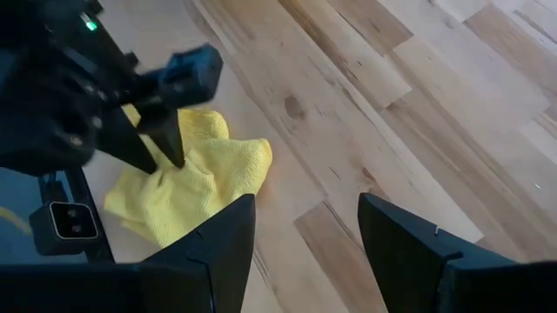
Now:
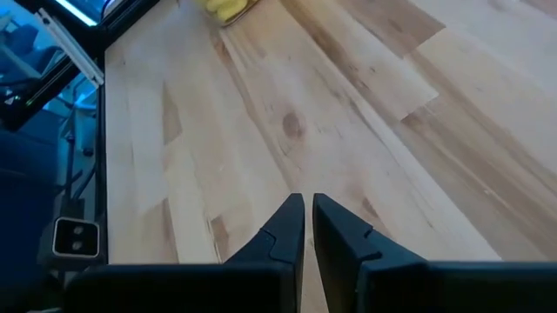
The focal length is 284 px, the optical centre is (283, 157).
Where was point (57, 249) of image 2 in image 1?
[60, 234]
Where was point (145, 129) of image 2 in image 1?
hidden
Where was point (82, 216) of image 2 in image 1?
[67, 199]
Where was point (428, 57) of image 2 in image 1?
[402, 58]
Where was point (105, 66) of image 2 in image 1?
hidden
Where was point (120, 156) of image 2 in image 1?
hidden
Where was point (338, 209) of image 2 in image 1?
on the gripper
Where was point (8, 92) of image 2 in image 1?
out of view
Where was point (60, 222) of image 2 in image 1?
[53, 206]
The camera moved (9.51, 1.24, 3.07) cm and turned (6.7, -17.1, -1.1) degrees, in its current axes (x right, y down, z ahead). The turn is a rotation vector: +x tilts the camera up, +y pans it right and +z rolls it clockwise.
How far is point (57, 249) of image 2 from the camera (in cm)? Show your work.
In image 1: (60, 234)
Lens distortion: small
With the camera's turn undone = (60, 234) rotated by (-6.7, 17.1, 1.1) degrees = (167, 252)
Shift in x = 167 - 57 = 110 px
Pixels from centre = 167 - 283 = -116 px
Depth = (focal length · move right - pixels from centre · move ahead) / shift = (284 · 9.51 - (-116) · 3.07) / 110 = (2700.84 - (-356.12)) / 110 = 3056.96 / 110 = 27.8 cm
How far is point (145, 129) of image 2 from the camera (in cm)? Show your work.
In image 1: hidden, so can't triangulate
Depth ≈ 37.9 cm
